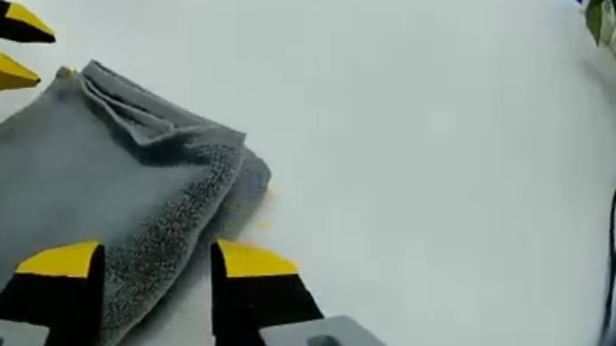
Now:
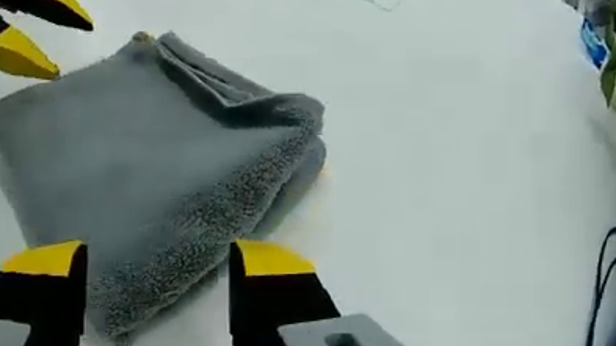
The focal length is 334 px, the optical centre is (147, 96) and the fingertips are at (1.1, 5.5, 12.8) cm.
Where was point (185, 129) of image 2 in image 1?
[109, 168]
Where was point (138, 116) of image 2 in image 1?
[68, 157]
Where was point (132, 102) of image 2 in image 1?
[61, 143]
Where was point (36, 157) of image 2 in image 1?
out of view
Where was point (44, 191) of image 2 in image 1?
out of view
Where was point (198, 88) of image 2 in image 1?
[115, 125]
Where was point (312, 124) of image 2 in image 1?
[226, 160]
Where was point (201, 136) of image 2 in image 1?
[122, 178]
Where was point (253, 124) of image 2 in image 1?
[167, 163]
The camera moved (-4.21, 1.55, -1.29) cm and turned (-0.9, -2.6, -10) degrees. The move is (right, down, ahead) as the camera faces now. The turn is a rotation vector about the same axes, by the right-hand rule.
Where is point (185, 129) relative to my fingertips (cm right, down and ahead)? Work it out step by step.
Match in image 1: (109, 168)
Lens distortion: small
Without the rotation = (109, 168) rotated by (0.9, 2.6, 10) degrees = (113, 156)
Disparity in x = 113 - 185 = -72 px
Pixels from centre = 113 - 147 = -34 px
Depth = (focal length * move right - pixels from centre * move ahead) / disparity = (334 * (-4.21) - (-34) * (-1.29)) / (-72) = (-1406.14 - 43.86) / (-72) = -1450 / (-72) = 20.1 cm
Right of the camera = (x - centre x) * depth / focal length = (185 - 147) * 20.1 / 334 = 2.3 cm
Down from the camera = (y - centre y) * depth / focal length = (129 - 96) * 20.1 / 334 = 2.0 cm
Offset = (right, down, depth) - fingertips = (2.3, 2.0, 20.1) - (1.1, 5.5, 12.8) = (1.2, -3.5, 7.3) cm
Between the fingers? no
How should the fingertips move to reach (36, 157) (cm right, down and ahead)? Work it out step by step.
Match in image 1: out of view, so can't triangulate
Depth ~ 20.2 cm
Right of the camera ~ -7.0 cm
Down from the camera ~ 3.9 cm
Offset = (right, down, depth) - fingertips = (-7.0, 3.9, 20.2) - (1.1, 5.5, 12.8) = (-8.1, -1.6, 7.4) cm
Between the fingers? no
